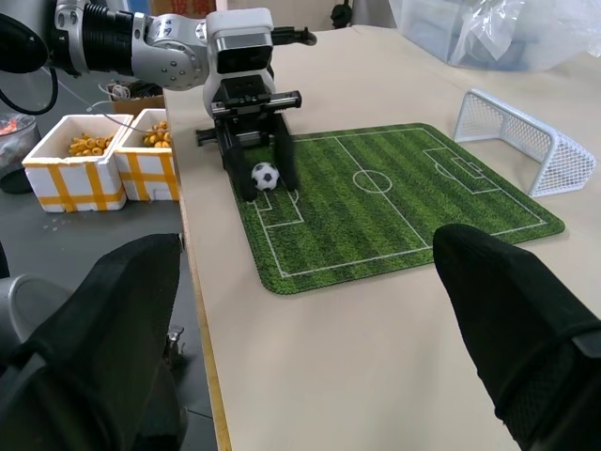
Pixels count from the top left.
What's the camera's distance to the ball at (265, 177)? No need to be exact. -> 30 centimeters
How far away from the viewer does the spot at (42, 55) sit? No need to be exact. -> 30 centimeters
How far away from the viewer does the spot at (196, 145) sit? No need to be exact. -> 36 centimeters
